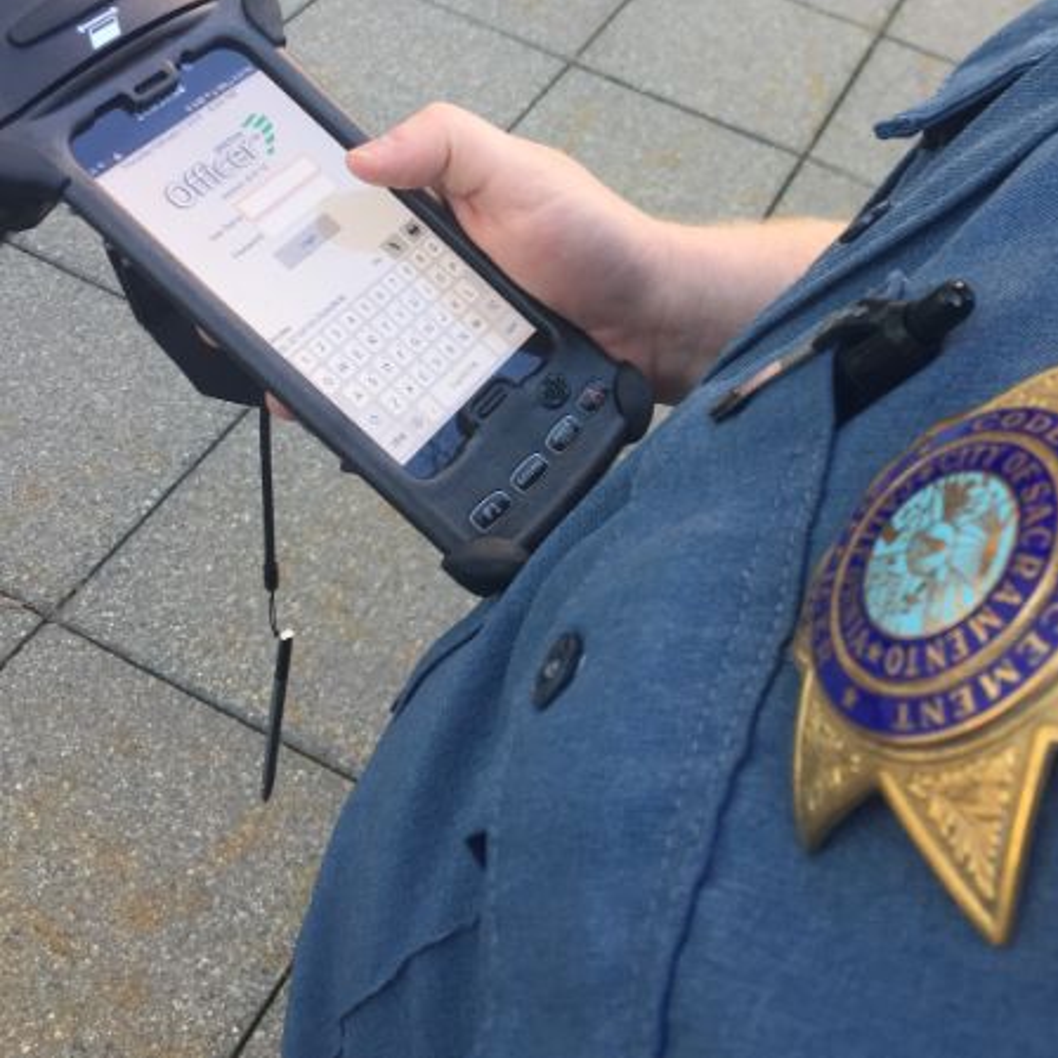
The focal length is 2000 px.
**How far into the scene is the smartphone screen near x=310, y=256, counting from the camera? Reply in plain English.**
Somewhere near 0.502 m.

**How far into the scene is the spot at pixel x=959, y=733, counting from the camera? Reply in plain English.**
Somewhere near 0.332 m.

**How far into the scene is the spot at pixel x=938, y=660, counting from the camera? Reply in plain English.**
Somewhere near 0.336 m.

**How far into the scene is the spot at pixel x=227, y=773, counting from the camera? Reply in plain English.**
Somewhere near 0.674 m.

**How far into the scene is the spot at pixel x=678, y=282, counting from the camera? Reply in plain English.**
Somewhere near 0.538 m.

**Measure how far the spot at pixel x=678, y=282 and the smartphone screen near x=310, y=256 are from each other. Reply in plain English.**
0.101 m

